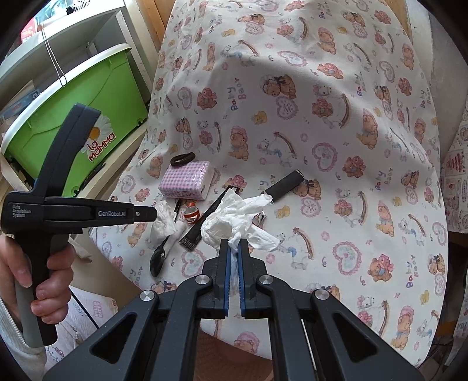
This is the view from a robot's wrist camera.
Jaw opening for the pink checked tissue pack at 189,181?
2.0 inches

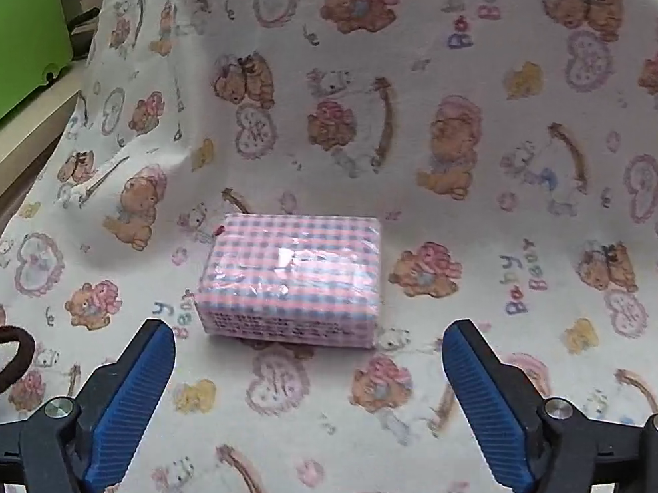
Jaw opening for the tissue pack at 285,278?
2.8 inches

